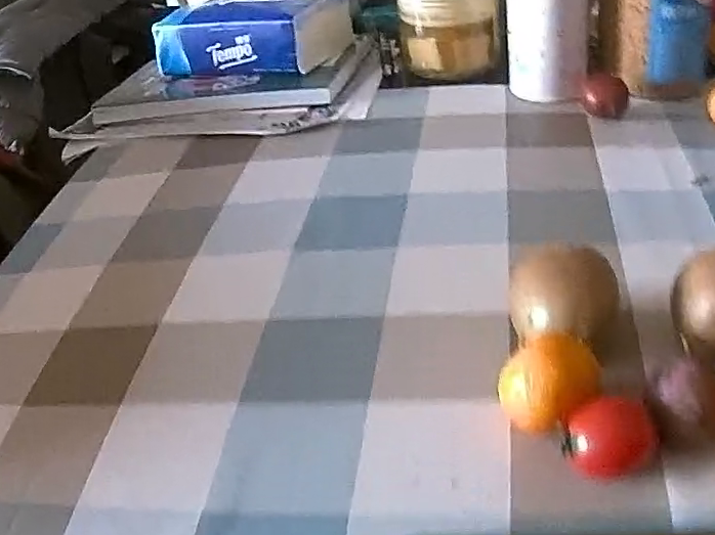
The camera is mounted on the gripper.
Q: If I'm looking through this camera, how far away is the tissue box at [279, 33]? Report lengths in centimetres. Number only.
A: 59.0
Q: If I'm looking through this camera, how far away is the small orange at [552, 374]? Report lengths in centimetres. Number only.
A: 30.1
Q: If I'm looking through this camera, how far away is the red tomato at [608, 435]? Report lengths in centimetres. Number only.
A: 29.1
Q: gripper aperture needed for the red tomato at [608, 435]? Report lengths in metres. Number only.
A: 0.036
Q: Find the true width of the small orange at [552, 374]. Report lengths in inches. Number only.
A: 1.7
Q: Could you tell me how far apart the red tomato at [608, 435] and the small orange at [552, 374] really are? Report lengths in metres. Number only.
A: 0.033
